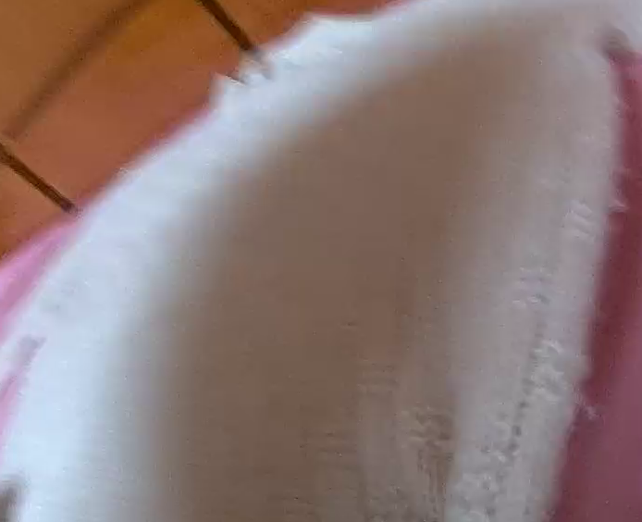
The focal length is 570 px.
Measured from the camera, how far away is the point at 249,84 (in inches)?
19.62

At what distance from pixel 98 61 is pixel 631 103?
633 millimetres

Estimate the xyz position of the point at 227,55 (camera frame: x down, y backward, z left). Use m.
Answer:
(-0.242, -0.642, 0.119)

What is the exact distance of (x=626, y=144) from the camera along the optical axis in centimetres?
20.6

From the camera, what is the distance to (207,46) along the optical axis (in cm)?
63.5

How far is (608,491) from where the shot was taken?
12.9cm

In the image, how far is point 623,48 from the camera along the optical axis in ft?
0.800

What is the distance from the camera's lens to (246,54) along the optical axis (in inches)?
25.11

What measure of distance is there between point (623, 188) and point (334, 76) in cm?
24.1

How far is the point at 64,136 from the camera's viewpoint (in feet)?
2.451

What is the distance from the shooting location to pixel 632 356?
5.85 inches

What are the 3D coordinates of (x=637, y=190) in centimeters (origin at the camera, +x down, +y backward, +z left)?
(-3.1, -18.8, -11.3)

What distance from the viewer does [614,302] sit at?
164 mm

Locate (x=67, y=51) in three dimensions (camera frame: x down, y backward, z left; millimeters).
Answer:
(-279, -649, 332)
